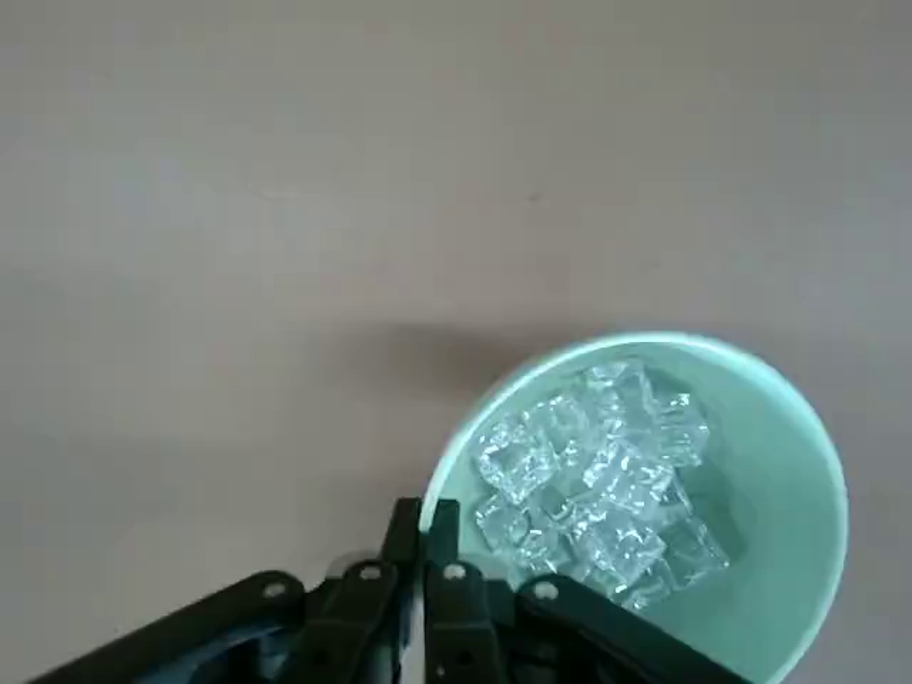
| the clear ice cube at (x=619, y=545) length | 1.1 inches |
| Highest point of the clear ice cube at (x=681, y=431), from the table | 2.7 inches |
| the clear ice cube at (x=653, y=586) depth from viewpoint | 7.1 inches |
